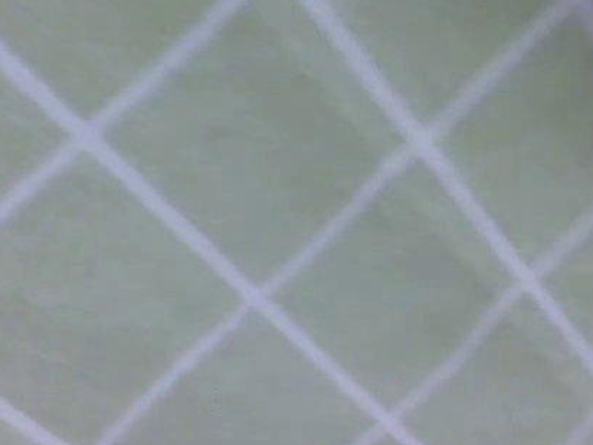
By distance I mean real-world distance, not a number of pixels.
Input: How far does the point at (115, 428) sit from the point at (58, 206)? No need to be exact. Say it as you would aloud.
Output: Four centimetres.
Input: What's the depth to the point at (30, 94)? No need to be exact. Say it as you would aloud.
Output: Nineteen centimetres.
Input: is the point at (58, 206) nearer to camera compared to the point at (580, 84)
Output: Yes.
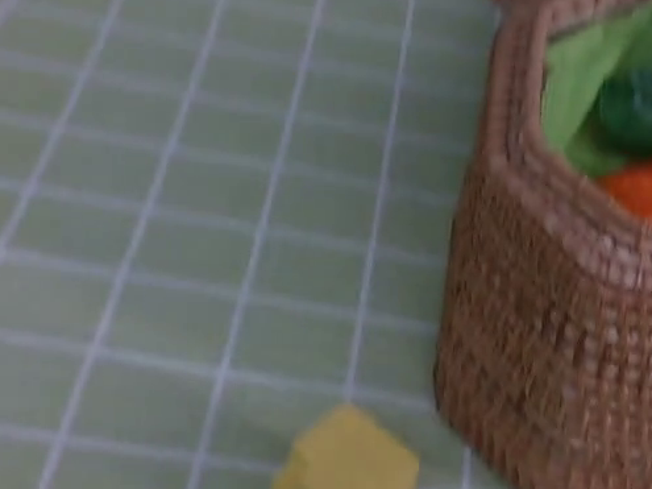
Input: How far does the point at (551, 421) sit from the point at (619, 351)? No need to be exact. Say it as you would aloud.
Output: Four centimetres.
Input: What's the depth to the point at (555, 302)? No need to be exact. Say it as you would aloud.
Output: Thirty-six centimetres.
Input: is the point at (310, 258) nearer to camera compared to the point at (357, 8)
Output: Yes.
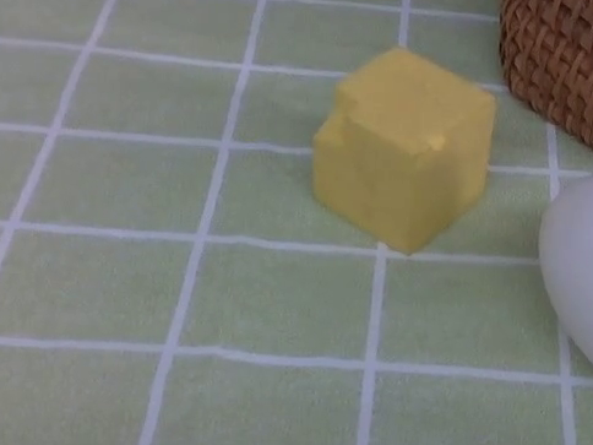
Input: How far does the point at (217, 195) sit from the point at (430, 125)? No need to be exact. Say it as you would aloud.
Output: Seven centimetres.
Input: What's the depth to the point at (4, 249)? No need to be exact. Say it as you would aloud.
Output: Twenty-nine centimetres.
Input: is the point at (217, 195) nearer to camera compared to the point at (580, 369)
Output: No.
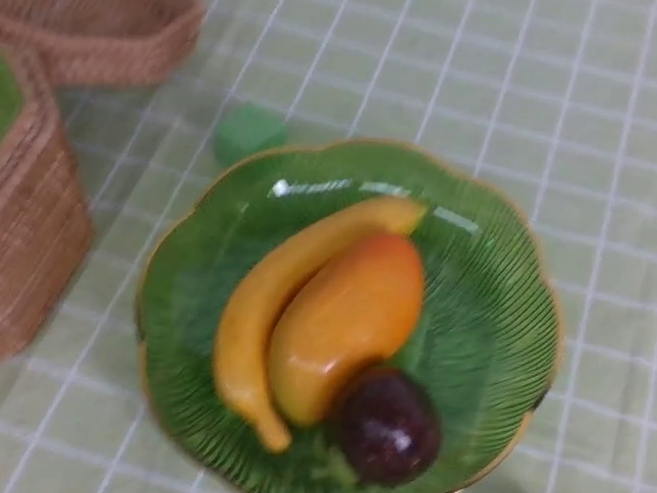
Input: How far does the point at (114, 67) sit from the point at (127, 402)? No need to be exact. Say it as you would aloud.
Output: Twenty-one centimetres.
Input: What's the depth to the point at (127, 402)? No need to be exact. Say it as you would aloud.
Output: Fifty-six centimetres.
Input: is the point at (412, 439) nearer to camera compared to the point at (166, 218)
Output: Yes.
